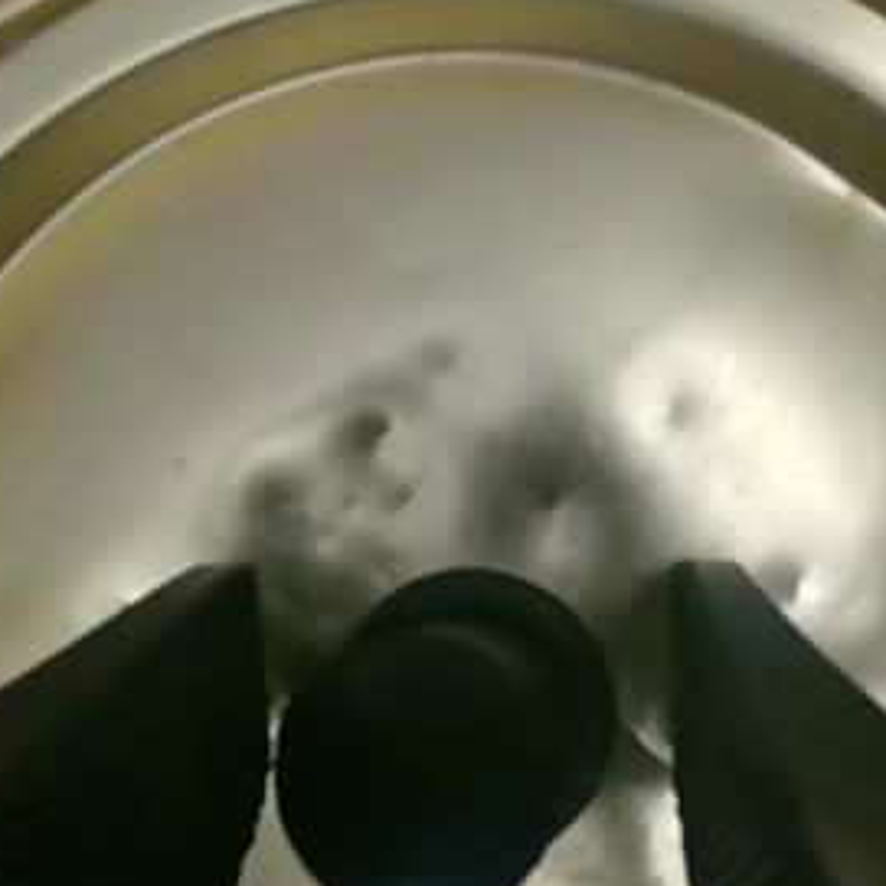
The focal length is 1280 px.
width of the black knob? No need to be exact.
3 cm
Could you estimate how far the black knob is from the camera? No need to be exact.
11 cm
